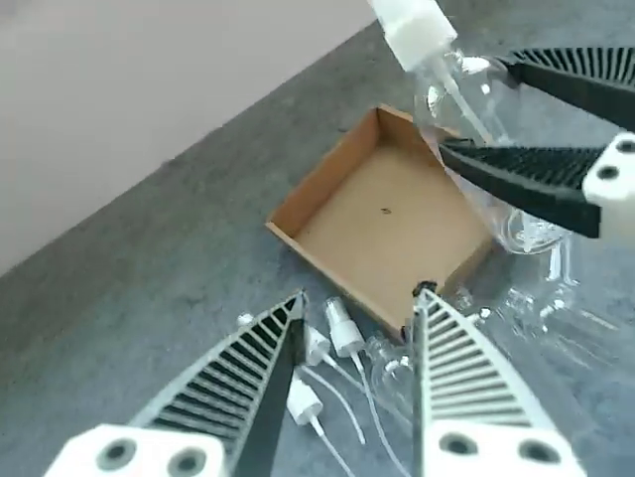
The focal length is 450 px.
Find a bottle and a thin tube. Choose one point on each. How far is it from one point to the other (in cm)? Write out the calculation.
Bottle: pixel (391, 372), depth ≈ 31.1 cm
Thin tube: pixel (360, 436), depth ≈ 31.8 cm
Gap in the image plane ≈ 5.2 cm
Depth gap = 31.8 - 31.1 = 0.7 cm
Total distance = sqrt(gap in the image plane^2 + depth gap^2) = sqrt(5.2^2 + 0.7^2) = 5.2 cm
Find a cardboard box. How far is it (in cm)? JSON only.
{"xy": [380, 219], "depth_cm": 40.0}
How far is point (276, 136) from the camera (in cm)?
49.6
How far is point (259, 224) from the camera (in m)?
0.44
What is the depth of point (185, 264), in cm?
44.8
